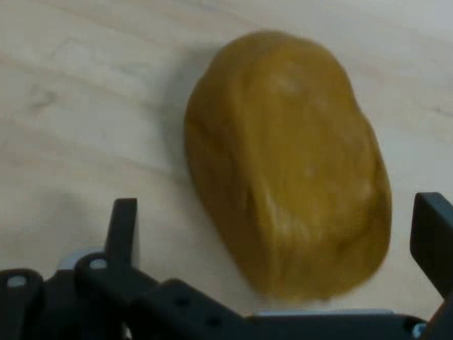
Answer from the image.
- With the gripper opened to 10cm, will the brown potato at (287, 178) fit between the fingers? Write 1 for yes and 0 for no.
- 1
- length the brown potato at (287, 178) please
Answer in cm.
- 9.5cm.
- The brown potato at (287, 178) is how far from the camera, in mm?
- 192mm.
